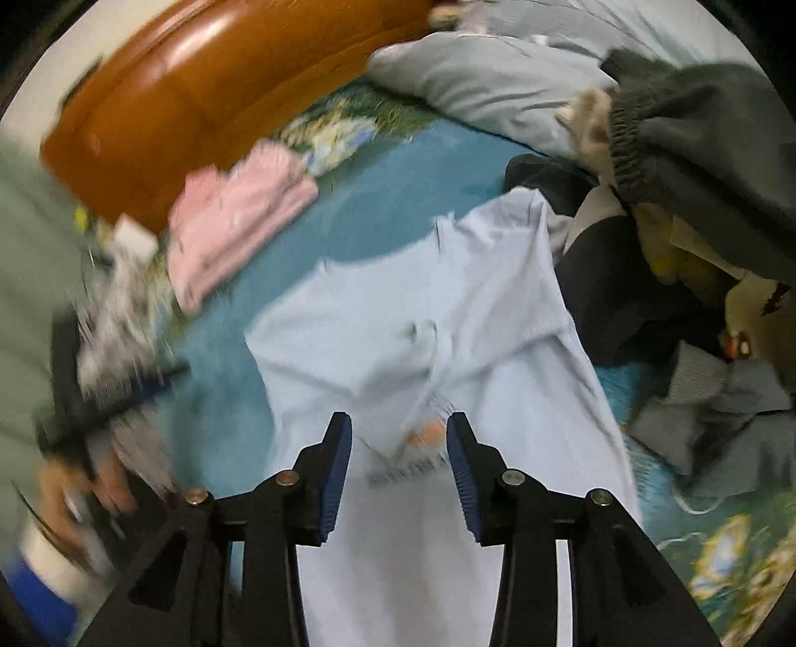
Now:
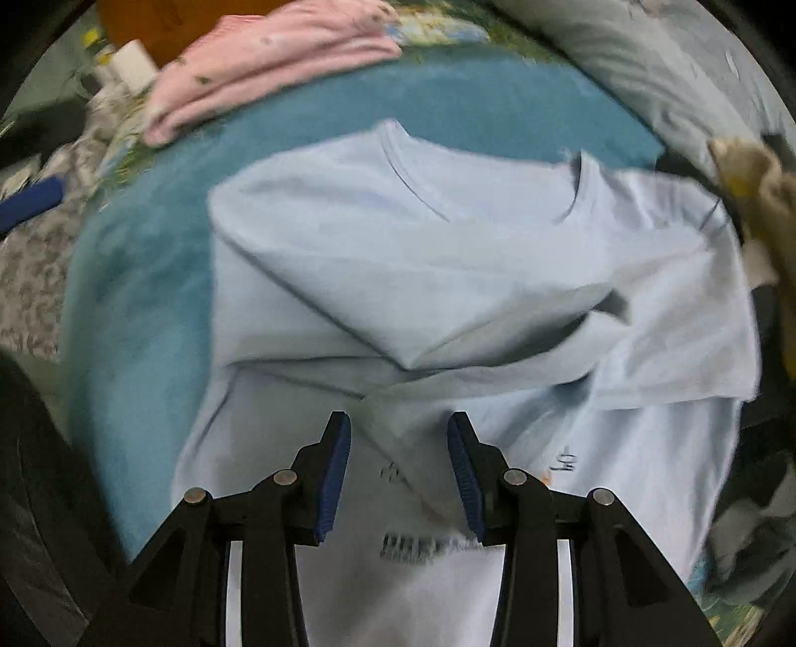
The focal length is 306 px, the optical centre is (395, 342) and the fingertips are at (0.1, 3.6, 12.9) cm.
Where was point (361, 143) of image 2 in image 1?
[313, 284]
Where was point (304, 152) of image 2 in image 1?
[285, 298]
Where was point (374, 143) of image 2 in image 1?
[319, 281]
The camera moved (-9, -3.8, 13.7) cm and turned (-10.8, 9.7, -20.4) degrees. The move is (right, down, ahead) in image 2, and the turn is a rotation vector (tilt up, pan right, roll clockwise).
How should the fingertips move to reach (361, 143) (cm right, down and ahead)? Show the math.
Same point in image 1: (313, 284)
Lens distortion: significant, but it mostly cancels in the depth
Corrected for the turn = (313, 284) rotated by (10.8, -9.7, 20.4) degrees = (288, 178)
Shift in x = 288 - 361 = -73 px
Pixels from centre = 288 - 395 = -107 px
Depth = (focal length × move right - pixels from centre × move ahead) / shift = (306 × (-9) - (-107) × 13.7) / (-73) = (-2754 - (-1465.9)) / (-73) = -1288.1 / (-73) = 17.6 cm
Right of the camera ≈ -2.3 cm
Down from the camera ≈ -13.6 cm
From the fingertips = (right, down, depth) - fingertips = (-2.3, -13.6, 17.6) - (0.1, 3.6, 12.9) = (-2.4, -17.2, 4.7) cm
Is that point where the fingertips would close? no
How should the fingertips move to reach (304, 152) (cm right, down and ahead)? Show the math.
Same point in image 1: (285, 298)
Lens distortion: too large to triangulate
Estimated depth ≈ 18.4 cm
Right of the camera ≈ -6.7 cm
Down from the camera ≈ -13.9 cm
From the fingertips = (right, down, depth) - fingertips = (-6.7, -13.9, 18.4) - (0.1, 3.6, 12.9) = (-6.8, -17.5, 5.5) cm
Is that point where the fingertips would close? no
